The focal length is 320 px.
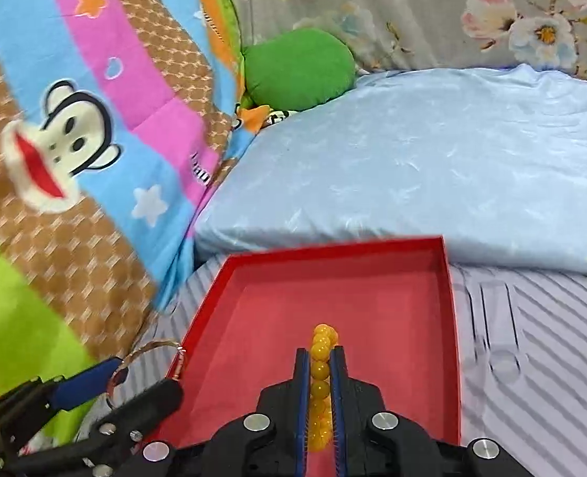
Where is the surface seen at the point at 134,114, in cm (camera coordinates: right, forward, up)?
(-27.1, 47.9, 21.6)

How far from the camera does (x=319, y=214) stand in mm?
406

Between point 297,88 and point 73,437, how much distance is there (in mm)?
927

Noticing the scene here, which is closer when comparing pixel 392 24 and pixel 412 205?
pixel 412 205

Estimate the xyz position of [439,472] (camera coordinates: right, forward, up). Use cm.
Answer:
(2.8, 4.7, -4.5)

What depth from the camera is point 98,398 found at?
0.323 metres

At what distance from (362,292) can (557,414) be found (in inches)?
8.86

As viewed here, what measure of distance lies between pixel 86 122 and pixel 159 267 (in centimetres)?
26.1

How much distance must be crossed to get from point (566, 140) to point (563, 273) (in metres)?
0.312

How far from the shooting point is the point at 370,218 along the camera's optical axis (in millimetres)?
372

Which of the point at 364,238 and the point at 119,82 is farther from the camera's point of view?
the point at 119,82

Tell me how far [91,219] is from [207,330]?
227mm

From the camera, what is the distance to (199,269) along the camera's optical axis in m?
0.477

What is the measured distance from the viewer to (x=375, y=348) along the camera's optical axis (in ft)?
0.884

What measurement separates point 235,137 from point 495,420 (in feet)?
2.298

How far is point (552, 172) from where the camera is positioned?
336 mm

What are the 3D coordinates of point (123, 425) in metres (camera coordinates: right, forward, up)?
(-0.072, 0.104, -0.073)

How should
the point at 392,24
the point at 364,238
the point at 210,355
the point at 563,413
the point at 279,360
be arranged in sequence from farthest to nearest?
1. the point at 392,24
2. the point at 364,238
3. the point at 210,355
4. the point at 279,360
5. the point at 563,413

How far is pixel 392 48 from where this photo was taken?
86.9 centimetres

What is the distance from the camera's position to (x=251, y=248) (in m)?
0.456

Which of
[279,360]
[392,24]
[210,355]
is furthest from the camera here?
[392,24]

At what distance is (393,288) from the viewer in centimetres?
31.8

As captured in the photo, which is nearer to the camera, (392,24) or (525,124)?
(525,124)
